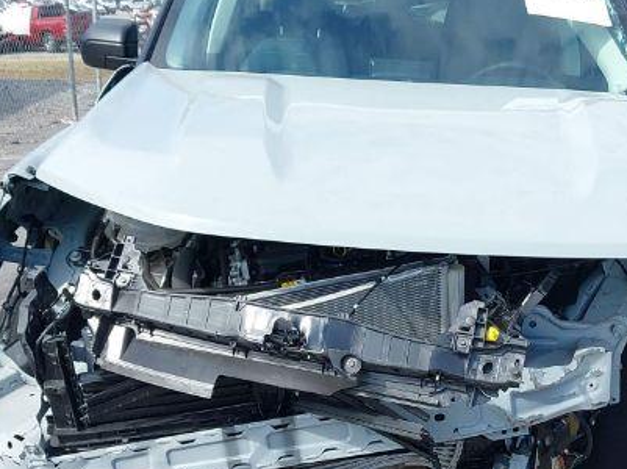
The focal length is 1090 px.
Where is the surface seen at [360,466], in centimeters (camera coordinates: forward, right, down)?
(299, 13, 65)

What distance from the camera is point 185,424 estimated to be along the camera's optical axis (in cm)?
295

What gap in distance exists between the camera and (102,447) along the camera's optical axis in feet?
9.62

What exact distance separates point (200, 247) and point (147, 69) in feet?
4.58

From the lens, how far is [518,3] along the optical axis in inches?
177

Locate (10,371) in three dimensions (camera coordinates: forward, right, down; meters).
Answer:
(3.29, -0.91, 0.41)

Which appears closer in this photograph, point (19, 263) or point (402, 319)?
point (402, 319)

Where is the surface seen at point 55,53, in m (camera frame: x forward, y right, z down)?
(13.68, -3.12, -2.17)

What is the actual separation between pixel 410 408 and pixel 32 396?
1.14 metres

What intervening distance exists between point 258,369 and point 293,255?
0.48 m

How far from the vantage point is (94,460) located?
9.52 feet

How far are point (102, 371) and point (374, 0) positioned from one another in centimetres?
217

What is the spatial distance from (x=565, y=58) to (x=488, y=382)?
6.67ft

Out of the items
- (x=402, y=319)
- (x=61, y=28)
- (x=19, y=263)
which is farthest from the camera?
(x=61, y=28)

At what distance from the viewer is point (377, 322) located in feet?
8.96

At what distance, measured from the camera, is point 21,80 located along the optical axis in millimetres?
15962

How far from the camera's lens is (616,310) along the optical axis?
3.05m

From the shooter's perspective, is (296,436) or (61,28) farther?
(61,28)

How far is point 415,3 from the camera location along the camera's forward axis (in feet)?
14.6

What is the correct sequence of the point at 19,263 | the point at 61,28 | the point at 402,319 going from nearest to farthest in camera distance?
the point at 402,319, the point at 19,263, the point at 61,28

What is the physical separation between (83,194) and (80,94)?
575 inches

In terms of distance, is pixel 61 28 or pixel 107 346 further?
pixel 61 28

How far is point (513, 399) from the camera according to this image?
2824 mm
